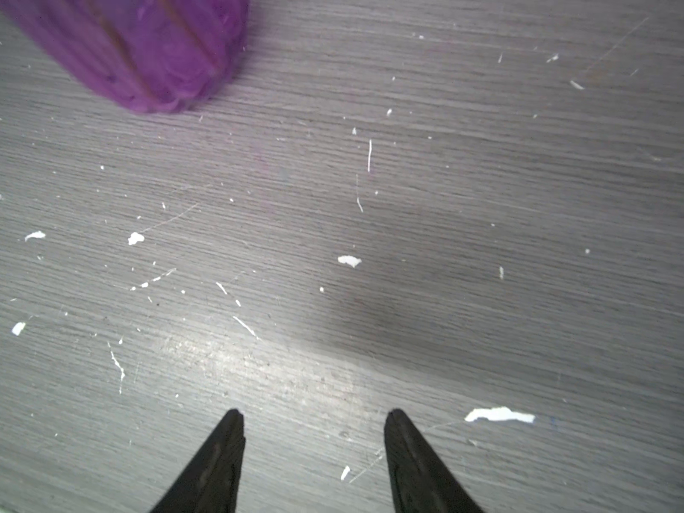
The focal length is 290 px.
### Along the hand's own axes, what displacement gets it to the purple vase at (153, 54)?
left: 8.4 cm, up: 11.0 cm, forward: 11.7 cm

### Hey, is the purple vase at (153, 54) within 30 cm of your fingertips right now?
yes

